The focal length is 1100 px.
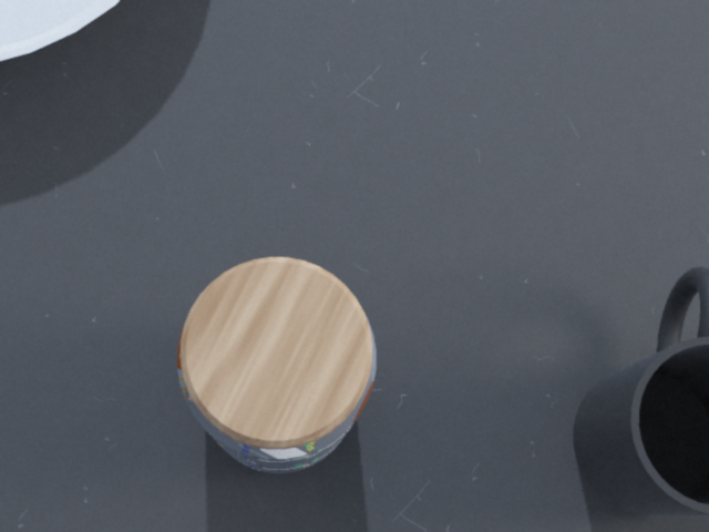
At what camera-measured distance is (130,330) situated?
19.57 inches

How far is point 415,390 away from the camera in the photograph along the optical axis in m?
0.50

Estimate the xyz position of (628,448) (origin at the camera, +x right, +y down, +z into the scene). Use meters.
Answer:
(0.105, 0.070, 0.420)

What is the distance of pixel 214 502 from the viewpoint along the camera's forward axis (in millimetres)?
483

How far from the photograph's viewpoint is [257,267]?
0.36m

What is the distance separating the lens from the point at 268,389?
1.145 feet

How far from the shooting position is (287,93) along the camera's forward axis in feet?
1.73

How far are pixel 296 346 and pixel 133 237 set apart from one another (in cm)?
18.0

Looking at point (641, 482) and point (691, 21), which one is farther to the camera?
point (691, 21)

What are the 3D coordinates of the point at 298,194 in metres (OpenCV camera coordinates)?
(-0.026, -0.034, 0.516)

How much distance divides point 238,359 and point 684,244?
262mm

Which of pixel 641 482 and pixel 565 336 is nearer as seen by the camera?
pixel 641 482

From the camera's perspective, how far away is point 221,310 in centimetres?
35.4

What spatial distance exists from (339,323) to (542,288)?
0.601 ft

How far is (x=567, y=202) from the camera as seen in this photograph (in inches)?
20.60

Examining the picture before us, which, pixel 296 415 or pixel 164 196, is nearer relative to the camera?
pixel 296 415

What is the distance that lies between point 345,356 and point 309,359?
0.01 metres
